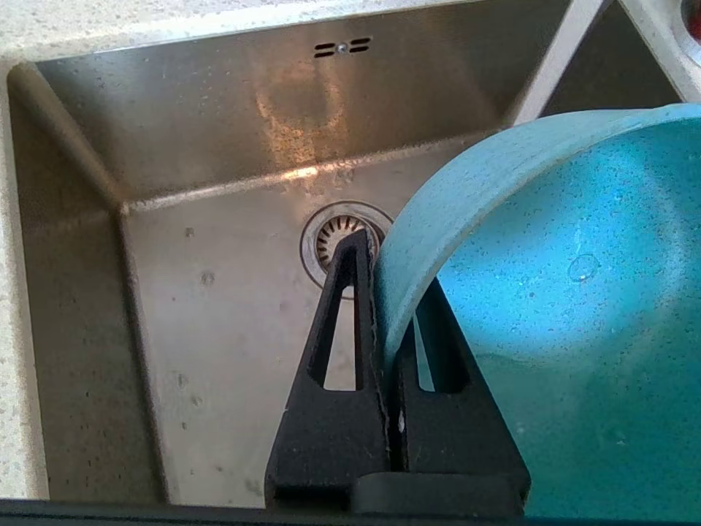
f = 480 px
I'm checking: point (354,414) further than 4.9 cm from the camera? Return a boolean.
true
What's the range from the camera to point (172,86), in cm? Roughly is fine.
35 cm
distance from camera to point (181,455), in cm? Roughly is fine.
41 cm
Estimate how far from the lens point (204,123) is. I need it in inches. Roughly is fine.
16 in
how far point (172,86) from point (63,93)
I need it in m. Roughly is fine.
0.08 m
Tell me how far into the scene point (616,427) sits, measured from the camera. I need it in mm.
150 mm
